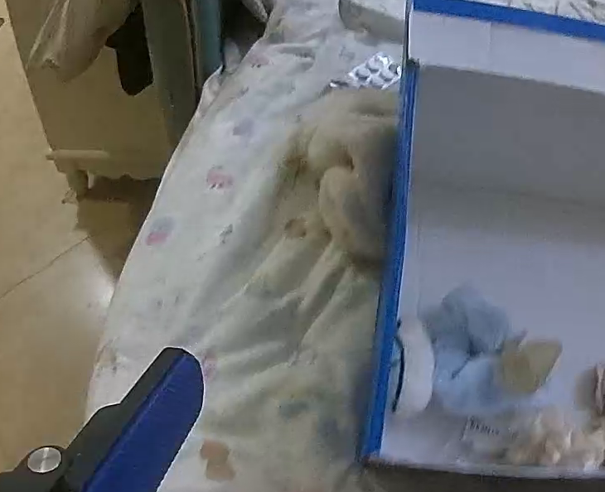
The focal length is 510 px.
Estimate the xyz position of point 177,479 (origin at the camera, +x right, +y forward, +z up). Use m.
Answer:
(-0.082, 0.287, -0.143)

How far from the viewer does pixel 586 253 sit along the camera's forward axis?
0.35 meters

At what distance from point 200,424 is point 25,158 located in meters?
1.23

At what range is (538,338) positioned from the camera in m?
0.33

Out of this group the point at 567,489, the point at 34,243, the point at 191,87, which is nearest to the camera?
the point at 567,489

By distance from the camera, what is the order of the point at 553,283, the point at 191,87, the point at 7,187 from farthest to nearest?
the point at 7,187 > the point at 191,87 > the point at 553,283

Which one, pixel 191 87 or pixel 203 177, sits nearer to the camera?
pixel 203 177

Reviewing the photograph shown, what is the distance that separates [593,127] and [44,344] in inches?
38.95

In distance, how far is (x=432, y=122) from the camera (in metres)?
0.33

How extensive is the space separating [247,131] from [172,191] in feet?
0.32

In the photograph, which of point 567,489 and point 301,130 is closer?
point 567,489

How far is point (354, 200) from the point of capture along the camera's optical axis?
370 mm

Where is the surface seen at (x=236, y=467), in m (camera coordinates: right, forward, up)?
(-0.046, 0.297, -0.137)

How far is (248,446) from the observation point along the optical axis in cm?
30.5

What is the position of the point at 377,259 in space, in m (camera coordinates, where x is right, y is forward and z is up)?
(0.056, 0.383, -0.010)

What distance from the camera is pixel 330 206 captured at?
1.261ft

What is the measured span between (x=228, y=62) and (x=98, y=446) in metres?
0.58

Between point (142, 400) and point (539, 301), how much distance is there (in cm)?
31.7

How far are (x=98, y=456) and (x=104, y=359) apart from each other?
304 mm

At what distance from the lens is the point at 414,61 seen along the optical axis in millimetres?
288

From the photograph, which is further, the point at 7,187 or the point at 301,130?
the point at 7,187

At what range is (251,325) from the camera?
361 mm

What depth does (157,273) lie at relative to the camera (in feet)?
1.28
